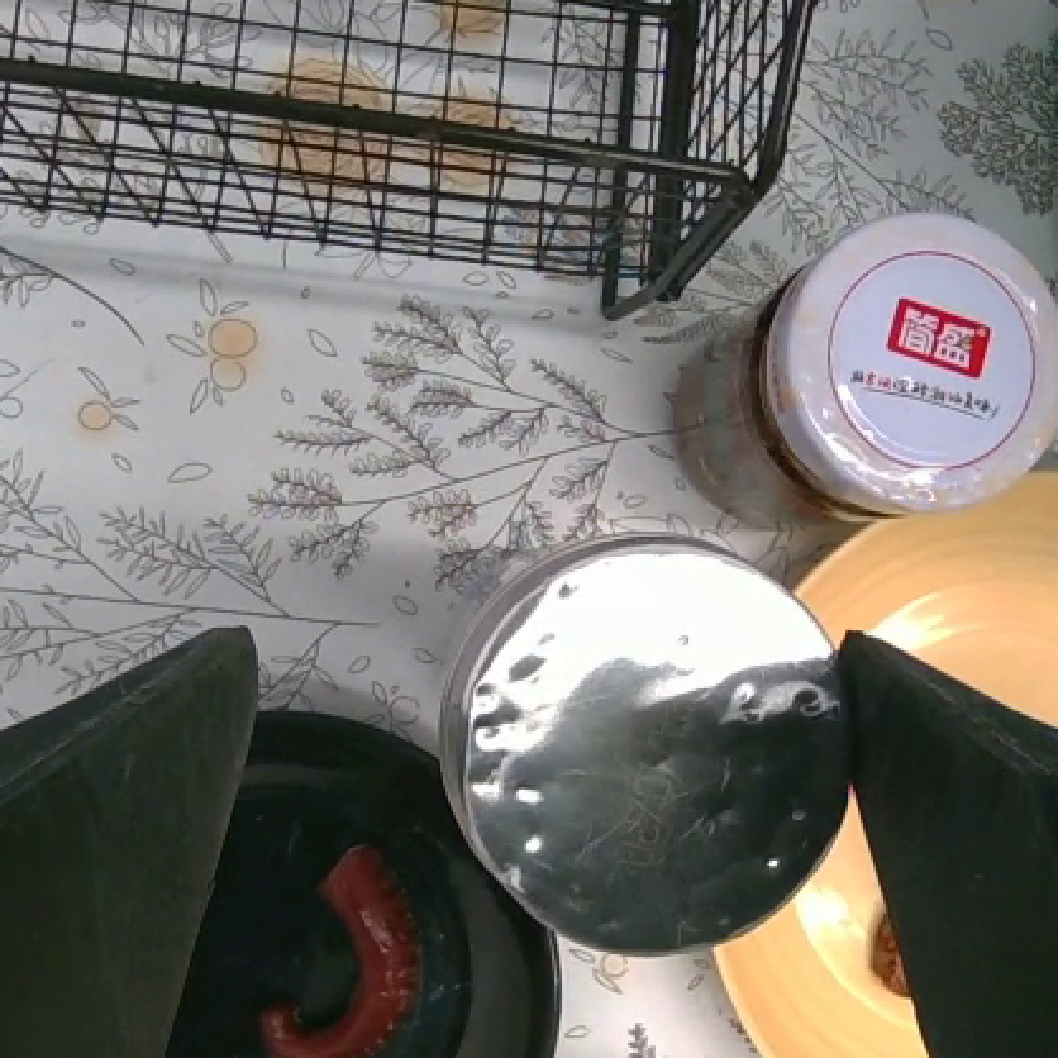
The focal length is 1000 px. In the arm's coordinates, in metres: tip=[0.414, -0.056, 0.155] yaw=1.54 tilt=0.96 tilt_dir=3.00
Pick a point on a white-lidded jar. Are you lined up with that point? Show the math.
White-lidded jar: at (897, 378)
Where the gripper would land if it went straight down: (545, 658)
Gap right in the picture ~ 0.074 m
Gap up in the picture ~ 0.053 m
Picture right, in the arm's axes = (cos(yaw), sin(yaw)) = (cos(1.54), sin(1.54)) = (0.031, 1.000)
Picture up, in the arm's axes = (-sin(yaw), cos(yaw)) = (-1.000, 0.031)
Move = gap right * picture right + gap up * picture up = 0.074 * (0.031, 1.000) + 0.053 * (-1.000, 0.031) = (-0.051, 0.076) m
Target = tip + move = (0.414, -0.056) + (-0.051, 0.076) = (0.363, 0.020) m
Length of the move = sqrt((-0.051)**2 + 0.076**2) = 0.092 m
Lined up (within 0.02 m)? 0.092 >= 0.02, so no
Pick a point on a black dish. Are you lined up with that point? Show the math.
Black dish: at (330, 783)
Where the gripper would land if it went straight down: (545, 658)
Gap right in the picture ~ -0.039 m
Gap up in the picture ~ -0.038 m
Picture right, in the arm's axes = (cos(yaw), sin(yaw)) = (cos(1.54), sin(1.54)) = (0.031, 1.000)
Picture up, in the arm's axes = (-sin(yaw), cos(yaw)) = (-1.000, 0.031)
Move = gap right * picture right + gap up * picture up = -0.039 * (0.031, 1.000) + (-0.038) * (-1.000, 0.031) = (0.037, -0.040) m
Target = tip + move = (0.414, -0.056) + (0.037, -0.040) = (0.451, -0.096) m
Length of the move = sqrt(0.037**2 + (-0.040)**2) = 0.054 m
Lined up (within 0.02 m)? 0.054 >= 0.02, so no
